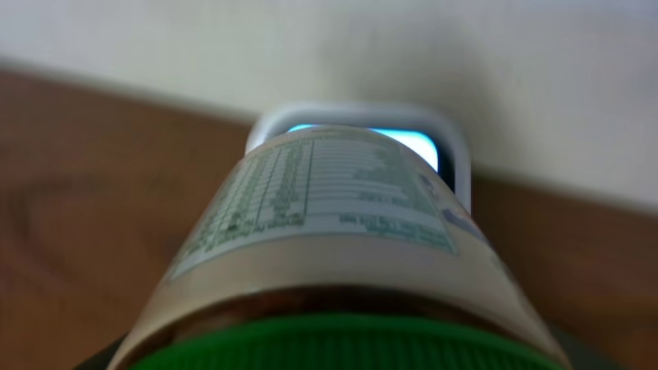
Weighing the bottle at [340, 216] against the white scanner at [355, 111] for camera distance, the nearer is the bottle.
